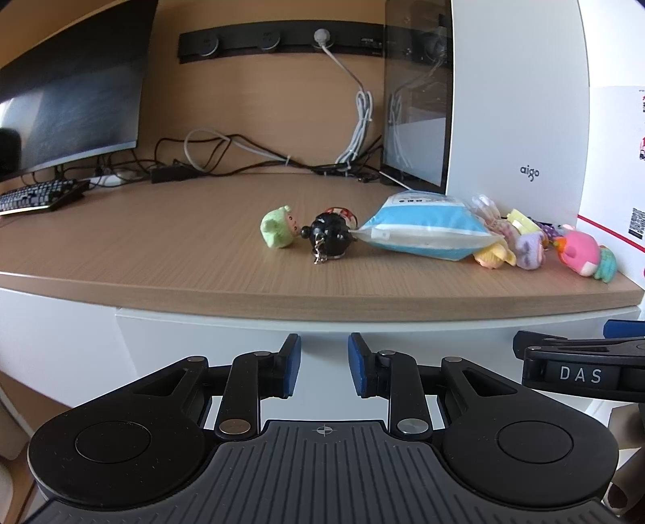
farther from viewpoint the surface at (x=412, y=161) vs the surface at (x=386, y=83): surface at (x=386, y=83)
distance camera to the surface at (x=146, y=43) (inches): 16.5
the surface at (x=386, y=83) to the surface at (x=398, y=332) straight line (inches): 22.2
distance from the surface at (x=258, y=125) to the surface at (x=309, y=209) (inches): 15.6
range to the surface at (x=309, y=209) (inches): 13.2
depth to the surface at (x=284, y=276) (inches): 7.0
